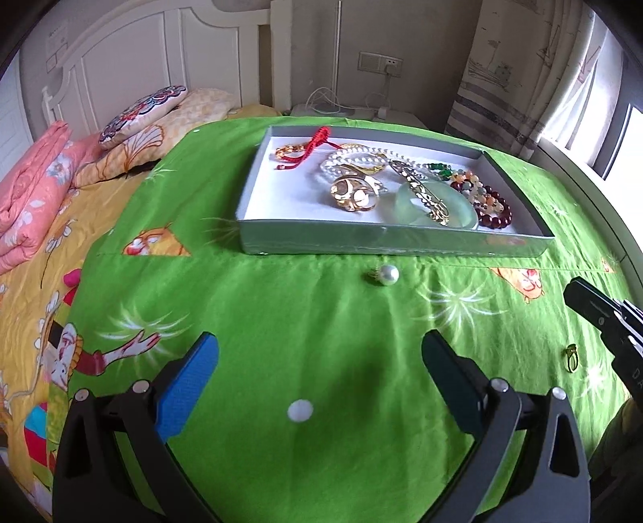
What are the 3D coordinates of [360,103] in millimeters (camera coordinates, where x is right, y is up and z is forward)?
(162, 663, 852)

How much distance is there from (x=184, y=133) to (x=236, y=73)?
40.4cm

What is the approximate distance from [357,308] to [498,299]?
0.377 feet

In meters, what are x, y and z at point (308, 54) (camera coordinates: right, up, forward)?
(-0.047, 0.800, 0.692)

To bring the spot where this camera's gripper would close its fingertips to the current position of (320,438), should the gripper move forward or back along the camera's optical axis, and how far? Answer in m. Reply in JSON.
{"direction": "back", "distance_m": 0.029}

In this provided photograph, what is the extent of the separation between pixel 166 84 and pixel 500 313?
1.240 meters

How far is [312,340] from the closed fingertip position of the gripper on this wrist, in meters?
0.009

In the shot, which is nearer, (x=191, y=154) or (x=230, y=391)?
(x=230, y=391)

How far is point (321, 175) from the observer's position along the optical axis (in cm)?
23.1

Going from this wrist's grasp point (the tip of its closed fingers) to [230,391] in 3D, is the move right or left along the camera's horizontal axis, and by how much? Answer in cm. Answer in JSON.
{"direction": "left", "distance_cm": 4.7}

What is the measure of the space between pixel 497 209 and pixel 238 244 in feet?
0.832

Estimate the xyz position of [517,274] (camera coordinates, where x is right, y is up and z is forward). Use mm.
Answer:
(175, -9, 170)

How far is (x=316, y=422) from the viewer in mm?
107

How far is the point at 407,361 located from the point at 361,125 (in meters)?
0.331

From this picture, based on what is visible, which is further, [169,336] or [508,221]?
[508,221]

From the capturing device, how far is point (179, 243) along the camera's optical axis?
17.2cm

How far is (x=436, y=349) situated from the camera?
0.096m

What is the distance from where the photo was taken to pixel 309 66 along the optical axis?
28.76 inches

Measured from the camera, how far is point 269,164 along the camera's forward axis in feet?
0.779

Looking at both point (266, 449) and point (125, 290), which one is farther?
point (125, 290)

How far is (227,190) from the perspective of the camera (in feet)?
0.705

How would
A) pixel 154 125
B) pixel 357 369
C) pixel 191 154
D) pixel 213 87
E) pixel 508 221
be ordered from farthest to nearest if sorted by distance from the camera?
1. pixel 213 87
2. pixel 154 125
3. pixel 191 154
4. pixel 508 221
5. pixel 357 369

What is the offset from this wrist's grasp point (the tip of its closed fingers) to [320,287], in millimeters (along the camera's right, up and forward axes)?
(0, 21, 26)

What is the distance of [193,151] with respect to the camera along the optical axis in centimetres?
27.5

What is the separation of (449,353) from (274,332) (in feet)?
0.304

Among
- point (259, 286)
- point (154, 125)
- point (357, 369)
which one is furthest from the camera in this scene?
point (154, 125)

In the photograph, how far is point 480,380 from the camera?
68 mm
